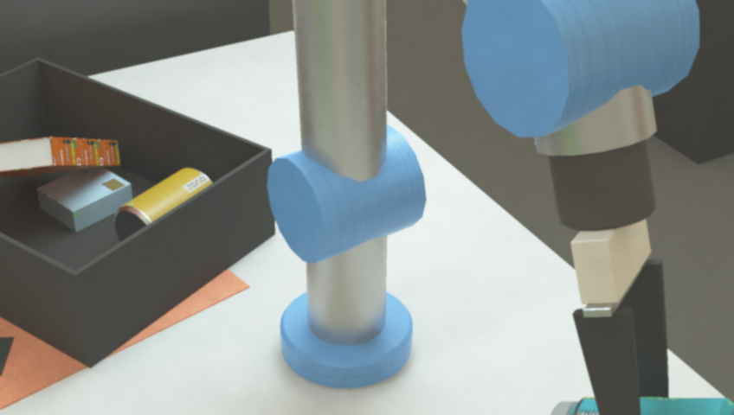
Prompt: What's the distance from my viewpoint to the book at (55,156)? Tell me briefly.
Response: The range from the camera to the book at (55,156) is 1.26m.

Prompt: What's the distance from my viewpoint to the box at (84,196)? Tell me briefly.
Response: The range from the camera to the box at (84,196) is 1.38m.

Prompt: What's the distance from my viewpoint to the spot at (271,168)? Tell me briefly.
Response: The range from the camera to the spot at (271,168) is 1.09m.

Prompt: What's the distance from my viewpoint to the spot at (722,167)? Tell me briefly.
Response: The range from the camera to the spot at (722,167) is 2.71m.

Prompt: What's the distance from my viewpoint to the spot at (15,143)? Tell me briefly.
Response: The range from the camera to the spot at (15,143) is 1.26m.

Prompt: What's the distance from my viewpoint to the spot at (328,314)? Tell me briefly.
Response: The range from the camera to the spot at (328,314) is 1.14m.

